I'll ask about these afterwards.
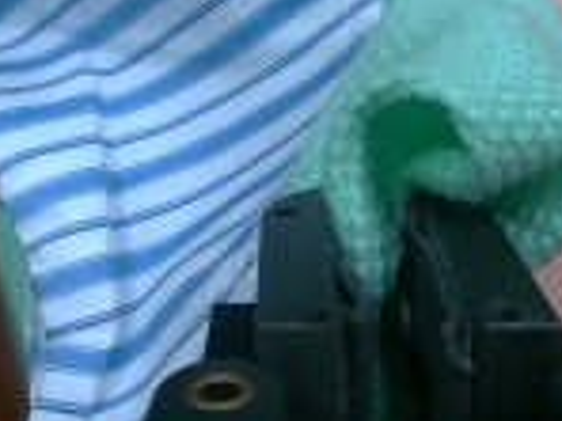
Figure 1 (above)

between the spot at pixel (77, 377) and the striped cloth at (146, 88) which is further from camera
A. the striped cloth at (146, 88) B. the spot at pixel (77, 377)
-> A
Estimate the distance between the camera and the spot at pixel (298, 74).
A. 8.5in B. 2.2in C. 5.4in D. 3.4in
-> C
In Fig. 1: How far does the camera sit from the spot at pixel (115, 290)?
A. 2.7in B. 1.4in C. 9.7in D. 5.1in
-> D
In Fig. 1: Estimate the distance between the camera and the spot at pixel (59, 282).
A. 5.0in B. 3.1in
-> A
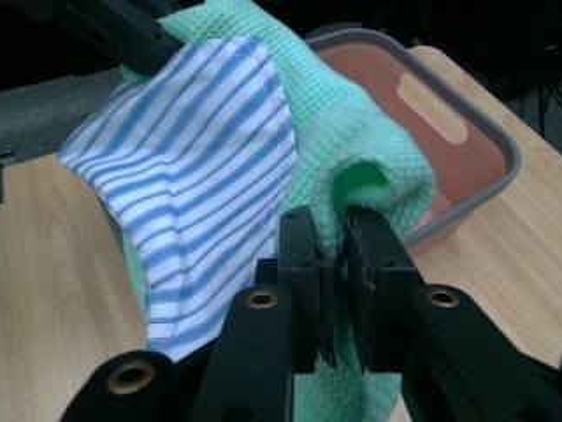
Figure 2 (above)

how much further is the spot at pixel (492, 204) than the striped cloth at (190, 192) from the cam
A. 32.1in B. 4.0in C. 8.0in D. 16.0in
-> C
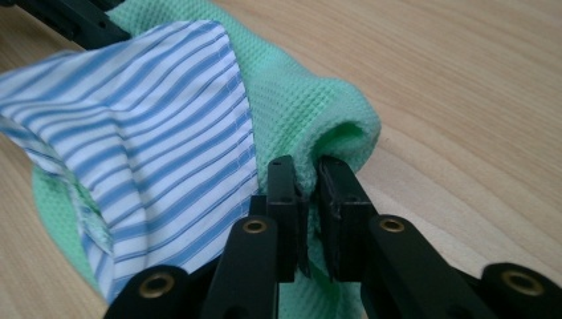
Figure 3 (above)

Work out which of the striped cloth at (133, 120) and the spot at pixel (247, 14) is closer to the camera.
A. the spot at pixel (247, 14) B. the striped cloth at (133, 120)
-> B
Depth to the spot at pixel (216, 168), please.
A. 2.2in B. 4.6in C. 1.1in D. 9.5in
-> B
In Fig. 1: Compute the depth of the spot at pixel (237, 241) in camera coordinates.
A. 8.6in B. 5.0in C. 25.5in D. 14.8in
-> B
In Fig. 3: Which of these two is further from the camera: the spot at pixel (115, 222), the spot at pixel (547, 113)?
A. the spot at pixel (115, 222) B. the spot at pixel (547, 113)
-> B
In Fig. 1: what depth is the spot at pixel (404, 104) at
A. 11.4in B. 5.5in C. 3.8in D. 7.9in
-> C
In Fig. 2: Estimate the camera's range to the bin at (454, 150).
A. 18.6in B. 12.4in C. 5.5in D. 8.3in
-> B
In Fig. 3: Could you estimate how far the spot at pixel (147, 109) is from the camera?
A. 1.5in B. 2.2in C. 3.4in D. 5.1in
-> D
